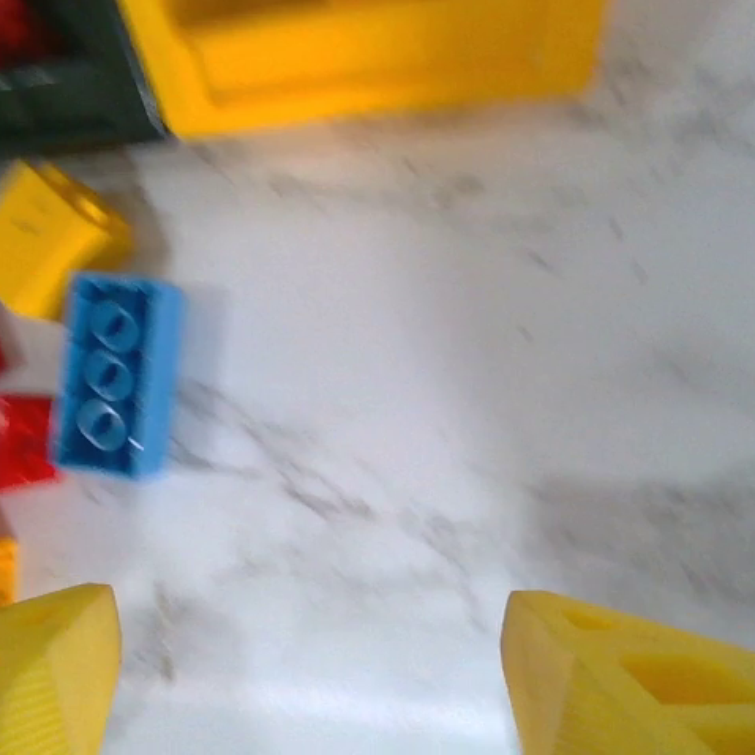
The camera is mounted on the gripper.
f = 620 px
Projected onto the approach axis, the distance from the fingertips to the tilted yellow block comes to 12.6 centimetres.
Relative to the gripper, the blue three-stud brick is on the left.
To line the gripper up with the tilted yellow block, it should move 8.6 centimetres to the left and 3.2 centimetres up.
